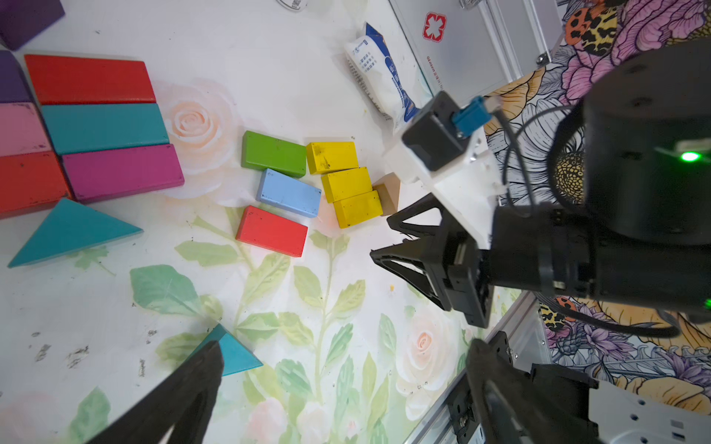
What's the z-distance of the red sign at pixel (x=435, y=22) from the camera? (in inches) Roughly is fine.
15 inches.
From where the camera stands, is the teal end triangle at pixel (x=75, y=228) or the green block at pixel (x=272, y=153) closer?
The teal end triangle.
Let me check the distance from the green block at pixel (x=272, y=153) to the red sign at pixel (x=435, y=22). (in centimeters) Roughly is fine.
33 centimeters.
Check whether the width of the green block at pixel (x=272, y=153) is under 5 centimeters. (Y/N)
Y.
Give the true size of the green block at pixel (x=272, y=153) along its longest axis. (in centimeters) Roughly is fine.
6 centimeters.
